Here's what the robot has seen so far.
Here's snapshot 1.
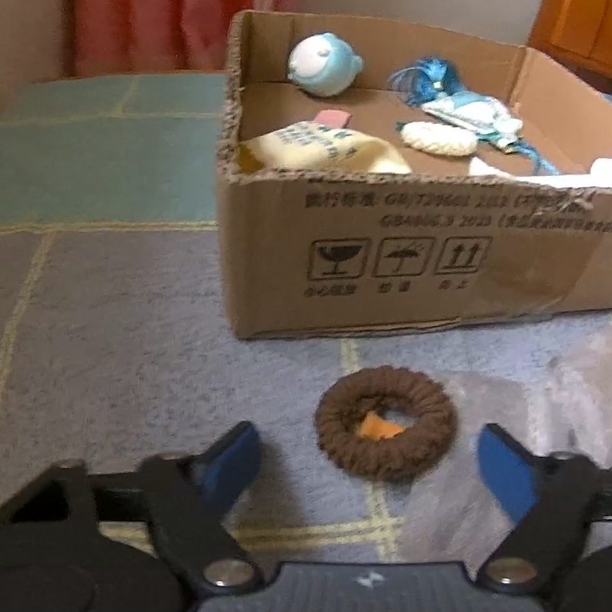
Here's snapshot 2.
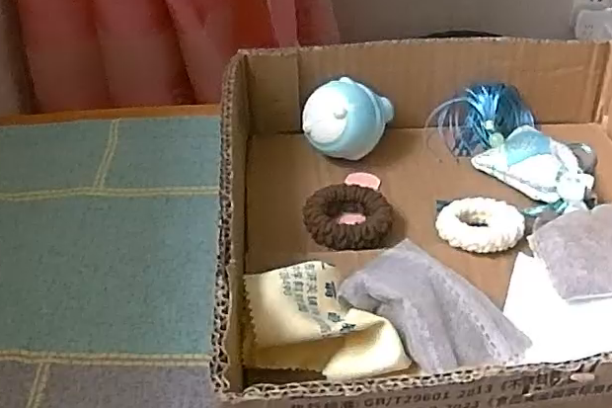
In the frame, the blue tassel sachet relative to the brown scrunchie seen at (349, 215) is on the right.
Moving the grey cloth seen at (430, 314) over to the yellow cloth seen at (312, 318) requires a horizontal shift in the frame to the left.
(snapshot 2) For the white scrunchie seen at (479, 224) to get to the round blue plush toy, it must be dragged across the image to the left.
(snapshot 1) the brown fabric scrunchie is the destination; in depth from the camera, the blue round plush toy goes closer
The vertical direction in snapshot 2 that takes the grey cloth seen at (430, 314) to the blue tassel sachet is up.
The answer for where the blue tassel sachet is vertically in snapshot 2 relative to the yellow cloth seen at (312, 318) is up.
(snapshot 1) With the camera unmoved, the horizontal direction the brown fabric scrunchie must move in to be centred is left.
